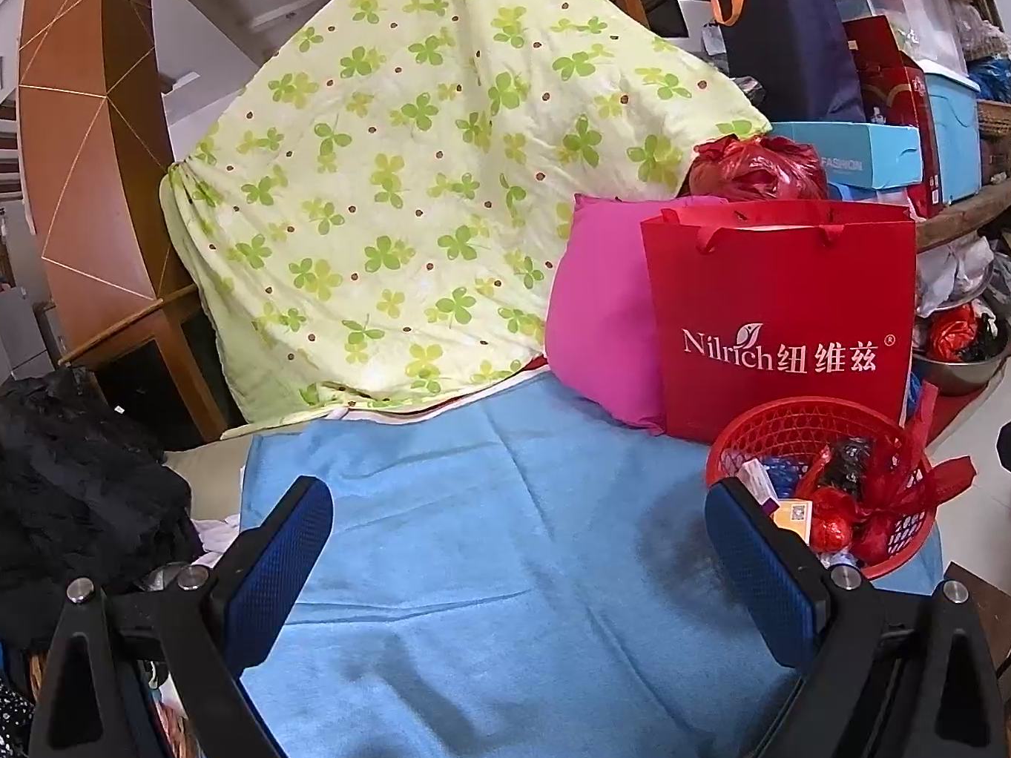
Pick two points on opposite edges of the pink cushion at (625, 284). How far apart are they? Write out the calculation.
Physical size ≈ 34.2 cm
Opposite edges: (595, 401), (648, 201)
Size in the image = sqrt((648 - 595)^2 + (401 - 201)^2) = 207 px
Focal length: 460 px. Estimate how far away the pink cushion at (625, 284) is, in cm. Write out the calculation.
Distance = focal length * physical size / size in the image = 460 * 34.2 / 207 = 76.0 cm
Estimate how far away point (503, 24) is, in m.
0.87
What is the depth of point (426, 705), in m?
0.34
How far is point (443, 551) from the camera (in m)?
0.56
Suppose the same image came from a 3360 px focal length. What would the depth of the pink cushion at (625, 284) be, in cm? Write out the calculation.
Distance = focal length * physical size / size in the image = 3360 * 34.2 / 207 = 555.1 cm
